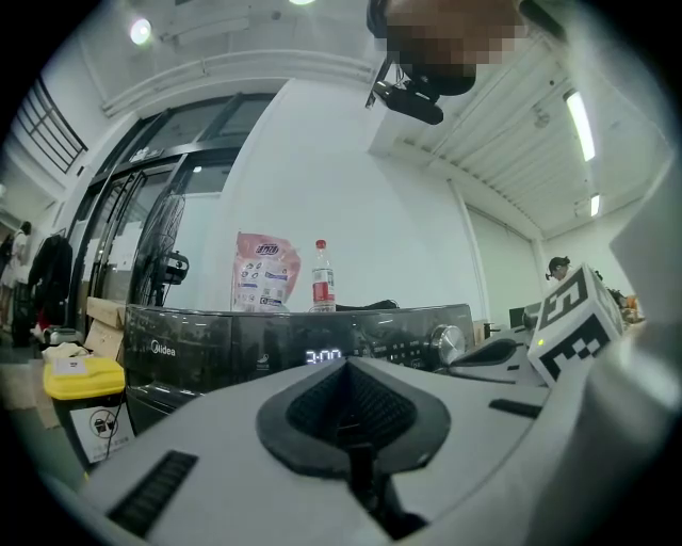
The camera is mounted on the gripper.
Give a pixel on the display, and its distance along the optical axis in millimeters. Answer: 323,355, 163mm
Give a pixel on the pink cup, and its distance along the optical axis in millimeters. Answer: Not in frame
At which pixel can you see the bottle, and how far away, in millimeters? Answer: 323,277, 447mm
